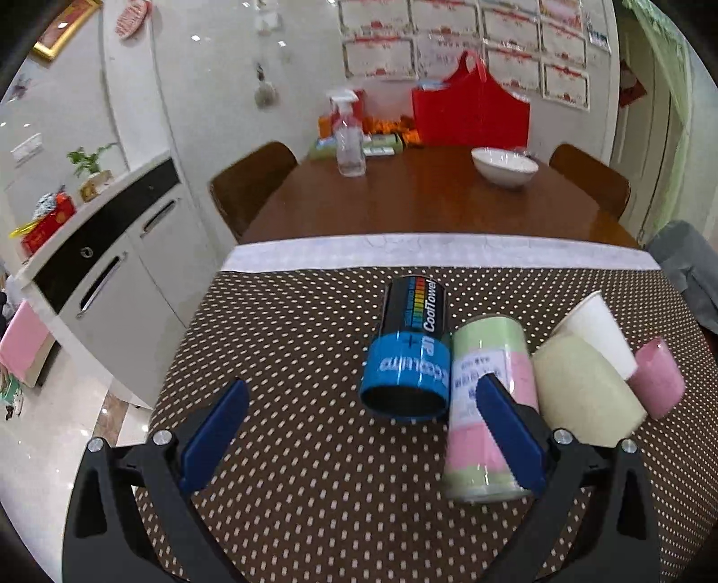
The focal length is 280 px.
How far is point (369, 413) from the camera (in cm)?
21.7
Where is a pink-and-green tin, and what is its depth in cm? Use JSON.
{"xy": [469, 441], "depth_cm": 14.0}
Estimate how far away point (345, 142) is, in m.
0.566
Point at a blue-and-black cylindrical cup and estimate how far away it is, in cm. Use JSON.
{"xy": [410, 355], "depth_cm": 18.2}
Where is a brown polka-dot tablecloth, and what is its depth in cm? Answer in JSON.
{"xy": [292, 472], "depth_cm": 18.3}
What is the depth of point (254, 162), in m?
0.671
